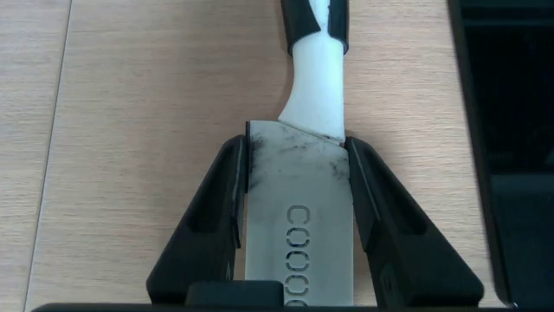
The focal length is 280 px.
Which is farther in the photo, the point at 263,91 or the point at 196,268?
the point at 263,91

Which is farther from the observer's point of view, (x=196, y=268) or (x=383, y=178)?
(x=383, y=178)

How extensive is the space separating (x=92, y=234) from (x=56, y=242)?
1.5 centimetres

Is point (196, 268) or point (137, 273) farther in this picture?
point (137, 273)

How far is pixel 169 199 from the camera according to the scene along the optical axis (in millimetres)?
121

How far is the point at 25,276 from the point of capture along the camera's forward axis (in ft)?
0.38

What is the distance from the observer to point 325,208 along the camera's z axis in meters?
0.11

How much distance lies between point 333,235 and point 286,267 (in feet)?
0.07

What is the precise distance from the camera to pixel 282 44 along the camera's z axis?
0.13m

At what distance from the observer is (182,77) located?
5.20 inches

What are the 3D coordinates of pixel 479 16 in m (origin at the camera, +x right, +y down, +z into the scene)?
(0.098, -0.066, 0.134)

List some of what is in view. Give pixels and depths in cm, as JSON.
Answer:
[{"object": "knife", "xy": [301, 204], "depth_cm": 11.1}]

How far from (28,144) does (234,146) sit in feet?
0.32

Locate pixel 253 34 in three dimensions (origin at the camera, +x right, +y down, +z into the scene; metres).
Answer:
(-0.011, -0.058, 0.136)

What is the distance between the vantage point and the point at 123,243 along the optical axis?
117 mm

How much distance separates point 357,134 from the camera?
0.12 m

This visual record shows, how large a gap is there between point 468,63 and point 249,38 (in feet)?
0.34

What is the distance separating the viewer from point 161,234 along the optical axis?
0.386ft
